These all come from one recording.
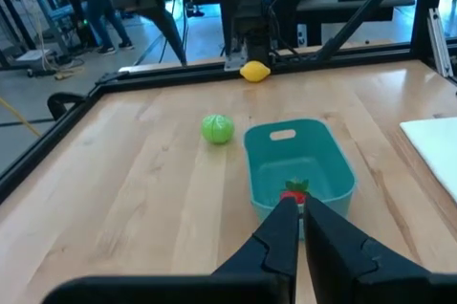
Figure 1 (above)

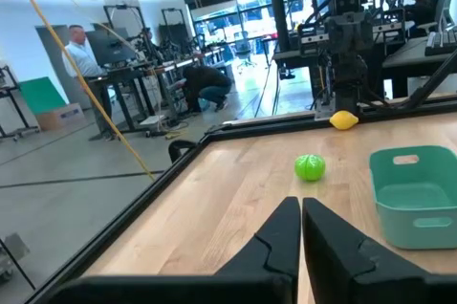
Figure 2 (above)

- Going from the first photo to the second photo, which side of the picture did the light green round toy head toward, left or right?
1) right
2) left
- 1) right
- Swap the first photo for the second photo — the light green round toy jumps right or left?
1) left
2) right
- 2) right
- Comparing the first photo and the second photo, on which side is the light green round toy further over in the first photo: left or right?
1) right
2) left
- 2) left
